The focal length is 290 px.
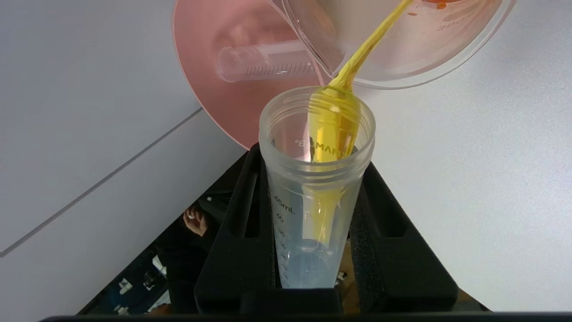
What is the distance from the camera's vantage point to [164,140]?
1.370 feet

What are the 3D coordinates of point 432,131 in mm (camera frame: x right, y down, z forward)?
(124, -23, 239)

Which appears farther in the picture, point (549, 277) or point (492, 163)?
point (549, 277)

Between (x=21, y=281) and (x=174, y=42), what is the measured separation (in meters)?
0.360

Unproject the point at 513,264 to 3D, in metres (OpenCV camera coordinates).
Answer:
(0.222, 0.101, 0.275)

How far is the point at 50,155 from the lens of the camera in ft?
0.905

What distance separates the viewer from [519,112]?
0.623 ft

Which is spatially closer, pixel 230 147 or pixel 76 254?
pixel 76 254

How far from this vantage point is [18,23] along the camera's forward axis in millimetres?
197

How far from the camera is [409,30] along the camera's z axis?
0.651 ft

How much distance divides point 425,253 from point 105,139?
0.344 m

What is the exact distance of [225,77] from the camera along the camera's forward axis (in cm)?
27.1

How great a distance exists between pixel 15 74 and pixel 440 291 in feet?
0.963

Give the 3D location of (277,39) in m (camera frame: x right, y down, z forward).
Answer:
(-0.005, -0.104, 0.249)

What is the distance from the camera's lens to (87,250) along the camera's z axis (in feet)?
1.433

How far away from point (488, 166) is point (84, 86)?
35.5 cm

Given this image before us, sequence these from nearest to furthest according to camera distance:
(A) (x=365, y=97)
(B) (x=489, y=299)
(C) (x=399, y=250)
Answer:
(C) (x=399, y=250) < (A) (x=365, y=97) < (B) (x=489, y=299)

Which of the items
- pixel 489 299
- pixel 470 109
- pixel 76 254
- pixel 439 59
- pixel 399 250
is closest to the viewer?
pixel 399 250

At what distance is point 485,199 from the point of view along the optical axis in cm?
24.9

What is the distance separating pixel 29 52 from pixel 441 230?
0.402 meters

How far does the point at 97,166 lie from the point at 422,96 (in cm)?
35.0

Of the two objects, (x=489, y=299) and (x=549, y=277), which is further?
(x=489, y=299)

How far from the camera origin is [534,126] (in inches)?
7.47
